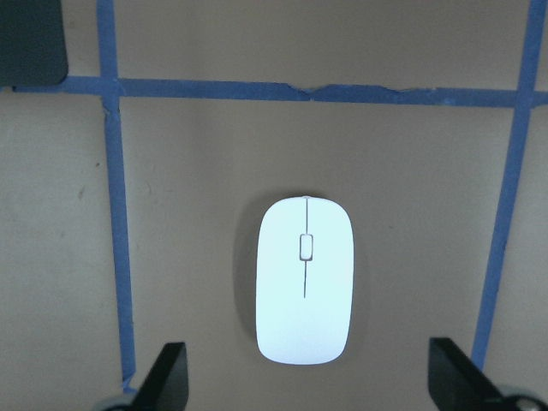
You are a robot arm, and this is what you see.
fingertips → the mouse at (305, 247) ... 7.9 cm
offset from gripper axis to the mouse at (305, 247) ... right by 0.5 cm and up by 2.7 cm
